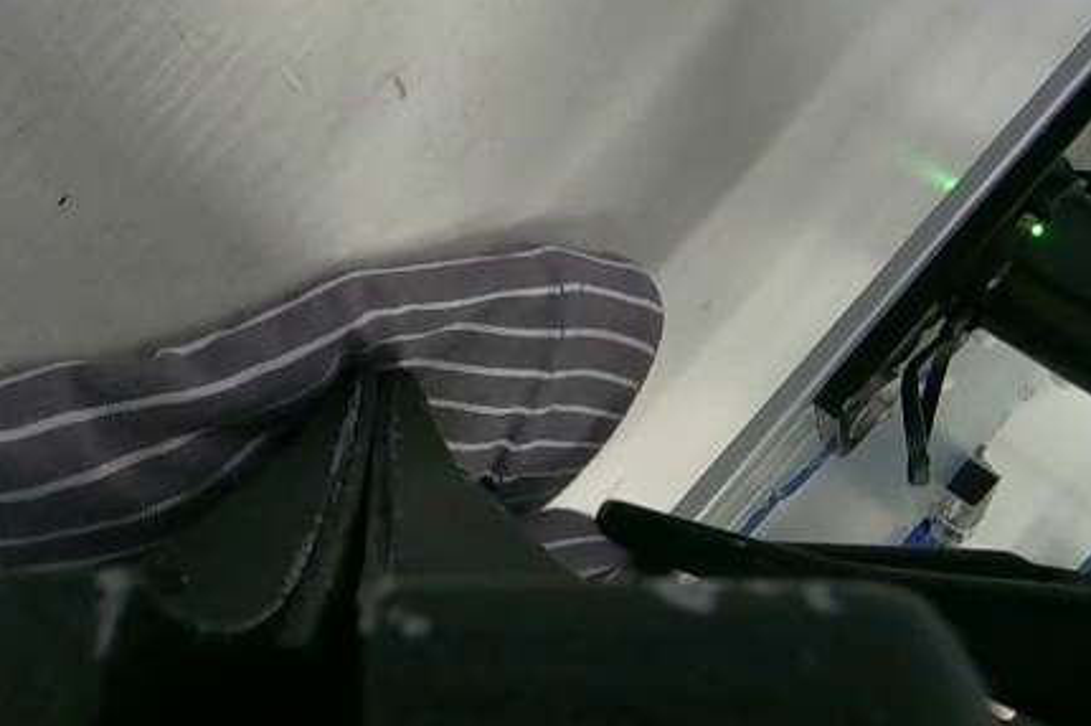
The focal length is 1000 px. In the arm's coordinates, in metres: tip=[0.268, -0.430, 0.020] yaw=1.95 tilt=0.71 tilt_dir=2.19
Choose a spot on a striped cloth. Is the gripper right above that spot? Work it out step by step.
Striped cloth: pixel (64, 463)
Going straight down, the gripper lands at: (368, 369)
Gap right in the image ≈ -0.047 m
Gap up in the image ≈ 0.023 m (as if seen from straight overhead; perspective puts the point's pixel below the landing spot)
Image right, in the arm's axes = (cos(yaw), sin(yaw)) = (cos(1.95), sin(1.95)) = (-0.370, 0.929)
Image up, in the arm's axes = (-sin(yaw), cos(yaw)) = (-0.929, -0.370)
Move = gap right × image right + gap up × image up = -0.047 × (-0.370, 0.929) + 0.023 × (-0.929, -0.370) = (-0.004, -0.052) m
Target = tip + move = (0.268, -0.430) + (-0.004, -0.052) = (0.264, -0.482) m
Distance to move = √((-0.004)² + (-0.052)²) = 0.052 m
Lined up (within 0.02 m)? 0.052 ≥ 0.02, so no
